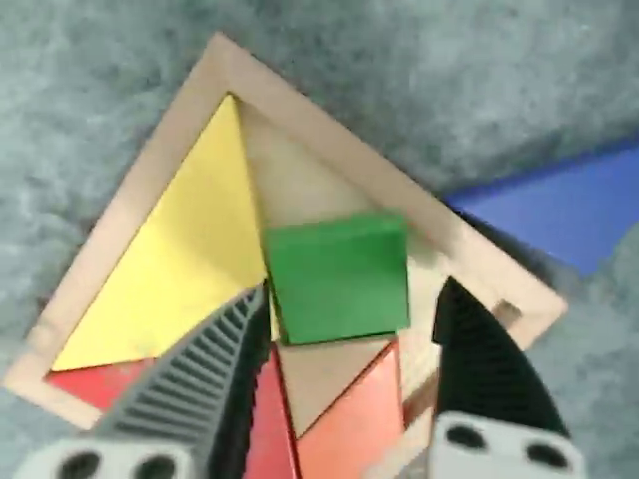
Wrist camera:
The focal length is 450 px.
[request] Q: distance between the tray @ 319,134 and the green square @ 339,280?
A) 2.6cm
B) 3.8cm
[reply] B
[request] How far does the green square @ 339,280 lie from the point of view of this shot?
A) 24.6cm
B) 11.7cm
C) 17.0cm
[reply] B
[request] What distance is pixel 153,328 from the camera at?
A) 2.9cm
B) 26.5cm
C) 12.6cm
D) 6.0cm
[reply] C
[request] How far from the camera would you say the blue triangle @ 569,204 is?
A) 4.4cm
B) 10.9cm
C) 6.9cm
D) 2.8cm
[reply] B
